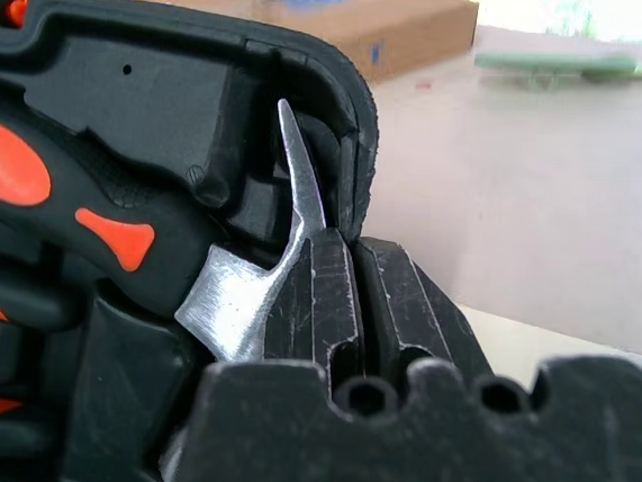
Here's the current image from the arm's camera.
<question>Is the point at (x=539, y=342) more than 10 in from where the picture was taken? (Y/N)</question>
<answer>N</answer>
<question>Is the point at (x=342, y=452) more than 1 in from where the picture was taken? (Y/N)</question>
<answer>Y</answer>
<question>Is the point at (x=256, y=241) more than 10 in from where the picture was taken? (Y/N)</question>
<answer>N</answer>
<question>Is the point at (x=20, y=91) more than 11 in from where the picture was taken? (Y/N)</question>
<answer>N</answer>
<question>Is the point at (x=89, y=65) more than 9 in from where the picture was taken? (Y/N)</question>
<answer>N</answer>
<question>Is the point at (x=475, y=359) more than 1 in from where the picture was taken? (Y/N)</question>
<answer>Y</answer>
